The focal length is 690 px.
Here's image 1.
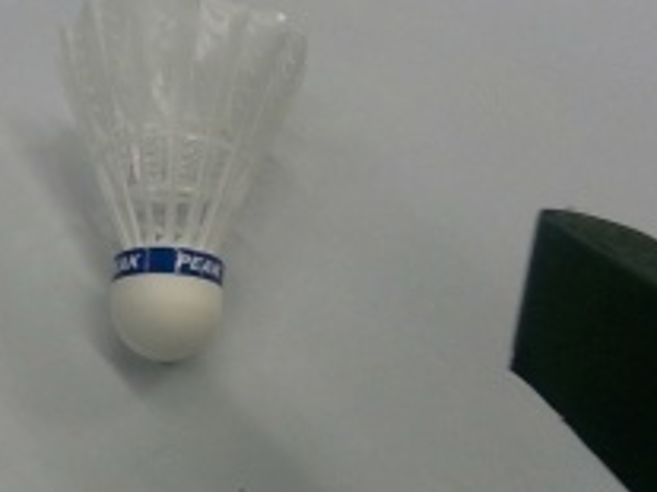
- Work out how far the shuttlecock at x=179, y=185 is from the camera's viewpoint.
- About 167 millimetres.
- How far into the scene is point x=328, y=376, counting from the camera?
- About 172 millimetres.
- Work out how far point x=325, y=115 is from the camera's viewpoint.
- About 219 millimetres.
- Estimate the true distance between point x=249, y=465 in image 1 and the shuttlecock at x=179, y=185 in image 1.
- About 68 millimetres.
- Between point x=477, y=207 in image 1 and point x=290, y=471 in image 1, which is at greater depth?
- Point x=477, y=207 in image 1.
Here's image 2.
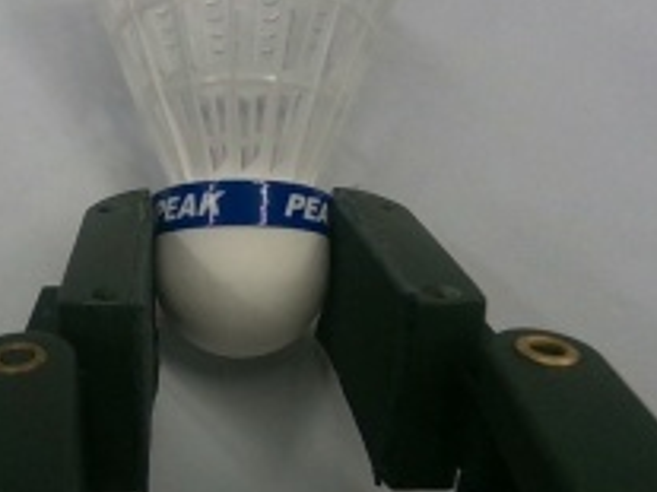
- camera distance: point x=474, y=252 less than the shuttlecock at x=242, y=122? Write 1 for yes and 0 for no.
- 0
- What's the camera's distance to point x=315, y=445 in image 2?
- About 107 millimetres.
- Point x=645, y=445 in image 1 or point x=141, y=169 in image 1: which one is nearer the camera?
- Point x=645, y=445 in image 1.
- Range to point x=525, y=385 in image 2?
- About 71 millimetres.
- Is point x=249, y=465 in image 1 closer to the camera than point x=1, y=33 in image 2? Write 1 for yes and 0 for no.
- 0
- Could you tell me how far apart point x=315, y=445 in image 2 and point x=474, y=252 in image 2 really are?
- About 43 millimetres.
